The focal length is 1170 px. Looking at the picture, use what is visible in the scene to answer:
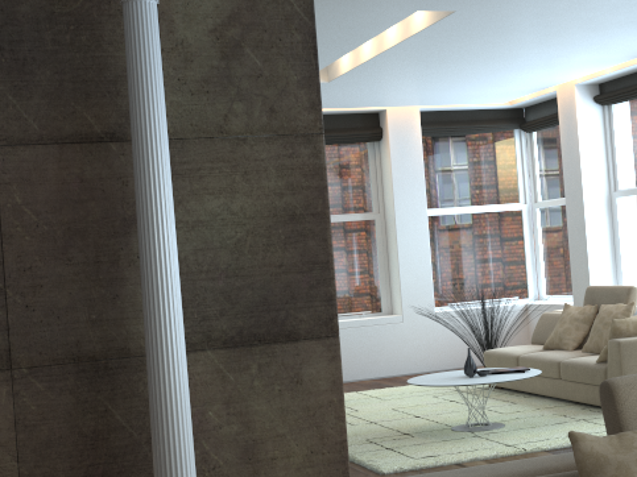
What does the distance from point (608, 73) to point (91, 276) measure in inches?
289

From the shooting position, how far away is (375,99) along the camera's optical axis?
40.0ft

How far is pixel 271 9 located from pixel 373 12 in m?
2.17

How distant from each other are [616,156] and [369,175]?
287cm

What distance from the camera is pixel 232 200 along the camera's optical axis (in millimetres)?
5654

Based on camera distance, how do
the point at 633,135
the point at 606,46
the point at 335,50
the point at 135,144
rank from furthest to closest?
the point at 633,135, the point at 606,46, the point at 335,50, the point at 135,144

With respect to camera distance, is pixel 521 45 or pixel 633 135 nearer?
pixel 521 45

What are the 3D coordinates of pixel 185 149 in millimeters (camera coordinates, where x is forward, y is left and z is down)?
(5601, 627, -421)

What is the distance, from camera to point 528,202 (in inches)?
548

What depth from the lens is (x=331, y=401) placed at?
5756 millimetres

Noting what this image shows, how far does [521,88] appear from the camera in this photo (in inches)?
478

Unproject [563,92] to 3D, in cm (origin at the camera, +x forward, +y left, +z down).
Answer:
(1232, -261, -156)

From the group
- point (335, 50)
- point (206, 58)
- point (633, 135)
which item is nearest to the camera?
point (206, 58)

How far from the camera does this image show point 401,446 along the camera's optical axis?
826 centimetres

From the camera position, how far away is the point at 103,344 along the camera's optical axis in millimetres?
5461

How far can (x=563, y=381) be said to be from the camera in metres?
9.68

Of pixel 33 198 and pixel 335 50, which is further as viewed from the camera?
pixel 335 50

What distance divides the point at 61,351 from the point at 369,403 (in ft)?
18.5

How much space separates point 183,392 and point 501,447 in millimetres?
3237

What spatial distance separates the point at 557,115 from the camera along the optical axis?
42.4 ft

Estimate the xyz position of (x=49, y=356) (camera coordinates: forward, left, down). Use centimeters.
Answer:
(540, 121, 53)

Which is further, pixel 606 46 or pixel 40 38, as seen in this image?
pixel 606 46

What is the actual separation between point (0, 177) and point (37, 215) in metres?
0.23
